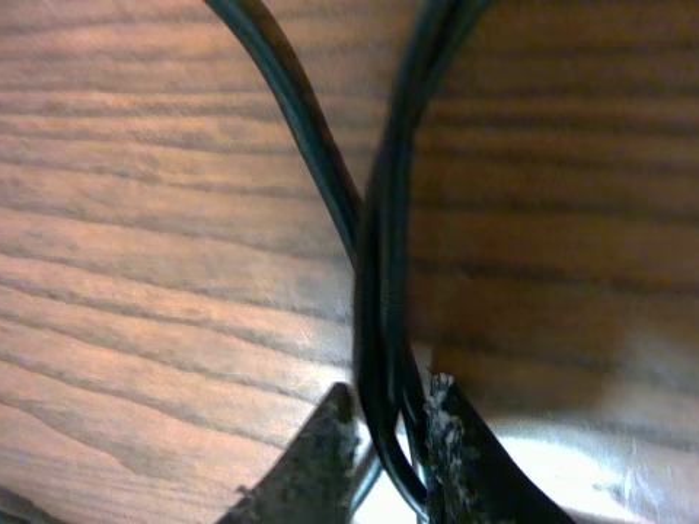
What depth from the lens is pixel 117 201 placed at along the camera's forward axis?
11.1 cm

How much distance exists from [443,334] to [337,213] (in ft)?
0.102

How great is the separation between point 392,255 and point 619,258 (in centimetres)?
3.9

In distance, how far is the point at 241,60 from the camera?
0.300 feet

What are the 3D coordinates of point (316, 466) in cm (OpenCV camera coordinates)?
(-0.4, 2.9, 6.7)

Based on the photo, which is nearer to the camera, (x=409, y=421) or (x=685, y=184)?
(x=685, y=184)

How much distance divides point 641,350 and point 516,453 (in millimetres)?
32

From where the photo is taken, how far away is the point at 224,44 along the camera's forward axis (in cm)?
9.2

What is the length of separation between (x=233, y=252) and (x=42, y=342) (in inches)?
2.69

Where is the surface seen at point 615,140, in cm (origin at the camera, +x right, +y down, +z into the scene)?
(4.3, -2.0, 7.2)

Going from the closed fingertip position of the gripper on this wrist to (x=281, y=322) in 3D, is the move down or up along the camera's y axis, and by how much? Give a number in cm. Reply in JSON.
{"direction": "up", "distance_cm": 2.1}

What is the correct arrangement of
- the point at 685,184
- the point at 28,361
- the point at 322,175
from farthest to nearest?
the point at 28,361 → the point at 322,175 → the point at 685,184

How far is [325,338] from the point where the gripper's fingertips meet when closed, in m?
0.023

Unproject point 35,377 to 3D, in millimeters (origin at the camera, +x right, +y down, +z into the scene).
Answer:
(-87, 32, 137)

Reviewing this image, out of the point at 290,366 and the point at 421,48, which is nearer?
the point at 421,48

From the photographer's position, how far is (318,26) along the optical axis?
84 mm

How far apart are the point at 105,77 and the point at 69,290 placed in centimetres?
5.4

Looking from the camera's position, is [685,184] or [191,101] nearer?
[685,184]

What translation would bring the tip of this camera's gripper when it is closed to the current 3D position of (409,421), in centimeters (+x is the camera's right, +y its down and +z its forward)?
(0.5, -0.2, 0.0)

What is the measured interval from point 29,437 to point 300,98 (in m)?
0.131

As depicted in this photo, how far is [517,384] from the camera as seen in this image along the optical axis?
8.8 centimetres

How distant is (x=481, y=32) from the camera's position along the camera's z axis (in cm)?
7.5

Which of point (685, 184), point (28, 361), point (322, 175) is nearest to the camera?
point (685, 184)

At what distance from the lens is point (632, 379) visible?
3.17 inches

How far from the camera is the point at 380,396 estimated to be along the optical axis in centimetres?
9.5

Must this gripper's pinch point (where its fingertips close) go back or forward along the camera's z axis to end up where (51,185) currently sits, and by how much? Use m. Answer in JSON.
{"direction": "forward", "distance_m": 0.022}

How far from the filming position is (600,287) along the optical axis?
0.079 meters
